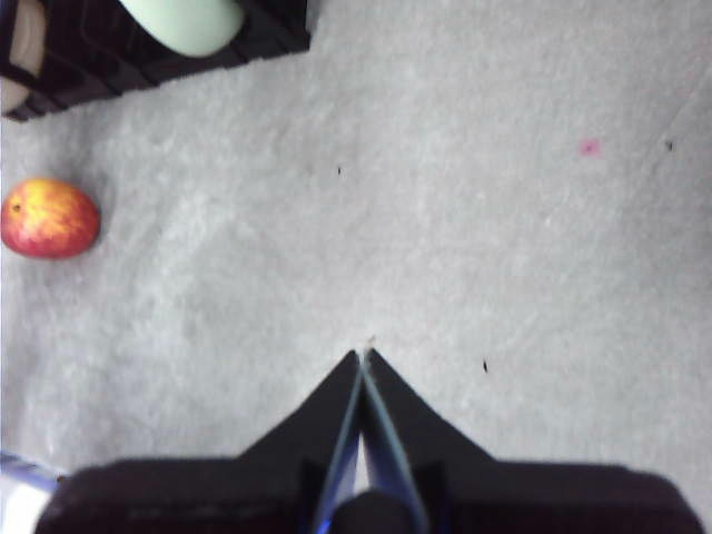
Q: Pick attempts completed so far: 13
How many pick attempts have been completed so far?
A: 13 pick attempts
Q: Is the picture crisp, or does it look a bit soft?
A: The picture looks a bit soft, with the gripper at the bottom noticeably blurry.
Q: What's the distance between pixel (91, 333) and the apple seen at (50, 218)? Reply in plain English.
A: Around 107 millimetres.
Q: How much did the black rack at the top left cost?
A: I can't tell its price from the photo.
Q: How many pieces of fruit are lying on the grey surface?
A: There is one piece of fruit on the surface.
